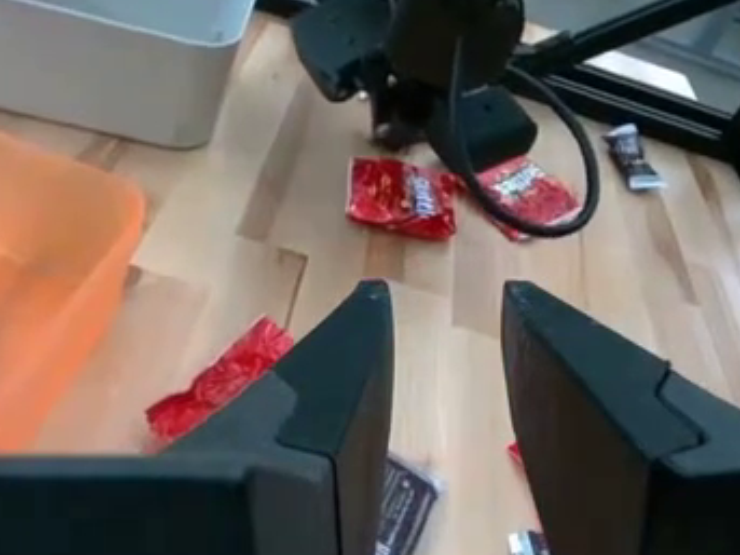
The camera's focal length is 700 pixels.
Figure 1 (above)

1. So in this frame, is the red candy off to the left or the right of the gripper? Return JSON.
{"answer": "right"}
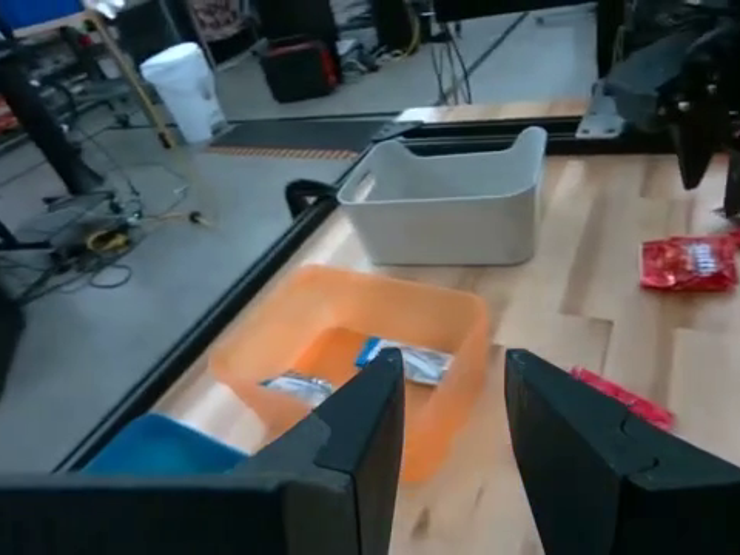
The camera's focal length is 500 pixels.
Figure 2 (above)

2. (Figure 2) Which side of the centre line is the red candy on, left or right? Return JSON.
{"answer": "right"}
